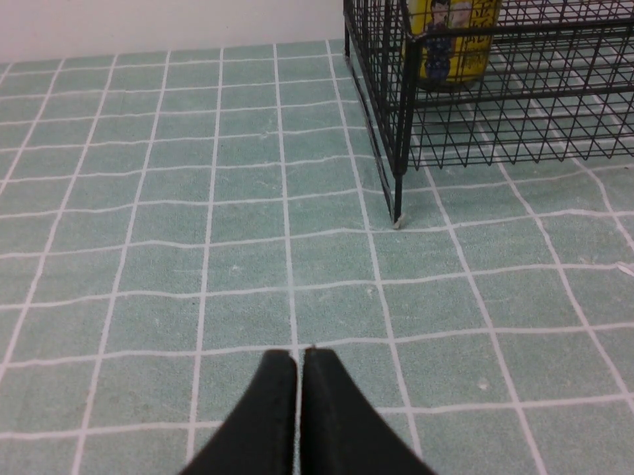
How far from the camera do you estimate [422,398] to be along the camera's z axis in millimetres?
267

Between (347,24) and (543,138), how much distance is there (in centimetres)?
19.6

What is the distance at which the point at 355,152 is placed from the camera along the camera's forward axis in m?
0.42

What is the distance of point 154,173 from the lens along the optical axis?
0.40 metres

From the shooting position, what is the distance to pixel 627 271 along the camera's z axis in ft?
1.07

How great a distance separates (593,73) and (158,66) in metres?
0.36

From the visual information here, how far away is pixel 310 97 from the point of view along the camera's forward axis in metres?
0.48

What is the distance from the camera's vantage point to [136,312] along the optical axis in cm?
30.6

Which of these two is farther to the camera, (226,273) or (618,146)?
(618,146)

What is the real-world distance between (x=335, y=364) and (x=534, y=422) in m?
0.19

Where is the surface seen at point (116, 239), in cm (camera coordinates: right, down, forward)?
(-11.9, 0.1, 34.9)

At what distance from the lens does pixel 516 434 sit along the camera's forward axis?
255 millimetres

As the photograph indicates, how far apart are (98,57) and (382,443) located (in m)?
0.54

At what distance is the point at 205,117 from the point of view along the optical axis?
17.99 inches

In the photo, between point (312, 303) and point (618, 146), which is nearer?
point (312, 303)

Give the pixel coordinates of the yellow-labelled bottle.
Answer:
(455, 39)

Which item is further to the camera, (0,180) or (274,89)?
(274,89)

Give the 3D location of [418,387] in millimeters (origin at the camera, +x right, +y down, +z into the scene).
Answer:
(46, 68, 271)
